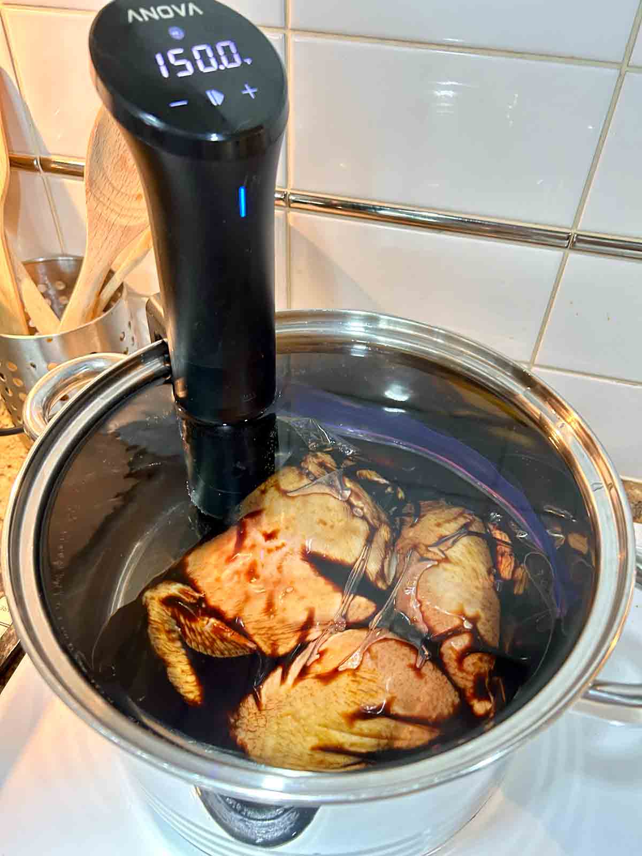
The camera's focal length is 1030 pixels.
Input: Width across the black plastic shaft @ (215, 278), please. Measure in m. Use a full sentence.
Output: The width of the black plastic shaft @ (215, 278) is 0.052 metres.
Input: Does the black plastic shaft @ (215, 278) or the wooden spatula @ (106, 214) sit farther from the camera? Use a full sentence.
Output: Between the black plastic shaft @ (215, 278) and the wooden spatula @ (106, 214), the one lying at greater depth is the wooden spatula.
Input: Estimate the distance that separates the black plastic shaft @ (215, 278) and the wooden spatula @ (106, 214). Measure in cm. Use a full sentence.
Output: The Euclidean distance from the black plastic shaft @ (215, 278) to the wooden spatula @ (106, 214) measures 25.8 centimetres.
